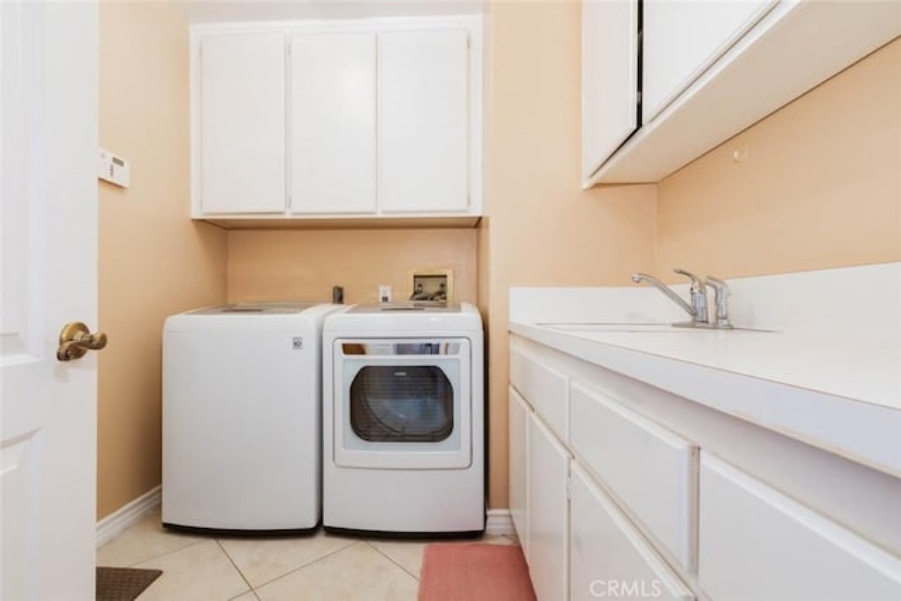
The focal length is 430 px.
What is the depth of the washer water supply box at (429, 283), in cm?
236.8
